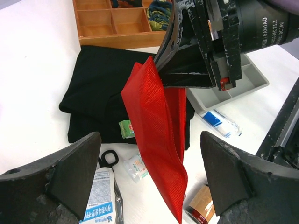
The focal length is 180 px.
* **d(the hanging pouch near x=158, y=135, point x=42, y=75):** 0.36 m
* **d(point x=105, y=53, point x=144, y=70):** 0.29 m
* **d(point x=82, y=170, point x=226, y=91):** 0.38 m
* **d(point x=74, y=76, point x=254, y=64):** 0.45 m
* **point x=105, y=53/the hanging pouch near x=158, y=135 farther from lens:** Point x=105, y=53
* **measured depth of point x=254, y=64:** 0.48 m
